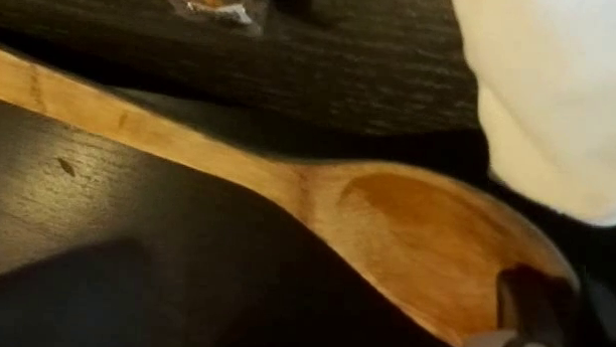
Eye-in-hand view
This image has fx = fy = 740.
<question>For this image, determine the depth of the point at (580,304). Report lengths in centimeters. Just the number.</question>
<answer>14.9</answer>
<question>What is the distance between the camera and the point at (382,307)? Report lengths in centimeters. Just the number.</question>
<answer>25.3</answer>
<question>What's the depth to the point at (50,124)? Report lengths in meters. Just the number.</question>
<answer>0.324</answer>
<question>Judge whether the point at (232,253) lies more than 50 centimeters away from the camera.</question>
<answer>no</answer>
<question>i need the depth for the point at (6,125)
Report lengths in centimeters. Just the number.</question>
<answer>34.6</answer>
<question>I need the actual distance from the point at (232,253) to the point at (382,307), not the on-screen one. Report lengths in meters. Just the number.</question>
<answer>0.068</answer>
